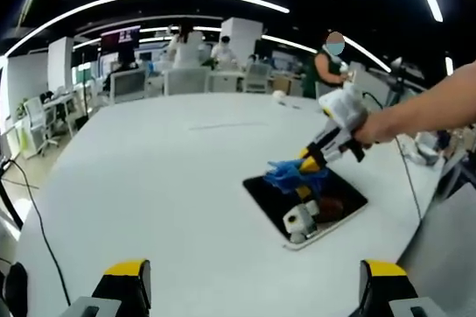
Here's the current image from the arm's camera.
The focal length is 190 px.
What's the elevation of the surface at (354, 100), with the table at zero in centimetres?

Its height is 18.7 centimetres.

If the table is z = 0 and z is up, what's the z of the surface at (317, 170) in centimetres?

It's 3.3 centimetres up.

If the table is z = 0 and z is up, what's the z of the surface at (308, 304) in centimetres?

It's 0.0 centimetres up.

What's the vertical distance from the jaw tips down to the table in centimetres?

The drop is 9.5 centimetres.

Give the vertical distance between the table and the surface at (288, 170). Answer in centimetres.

Its height is 2.7 centimetres.

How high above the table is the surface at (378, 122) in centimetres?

It's 16.5 centimetres up.

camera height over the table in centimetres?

It's 20.8 centimetres up.

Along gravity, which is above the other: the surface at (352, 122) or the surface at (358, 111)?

The surface at (358, 111) is higher.

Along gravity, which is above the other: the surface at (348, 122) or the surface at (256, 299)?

It's the surface at (348, 122).

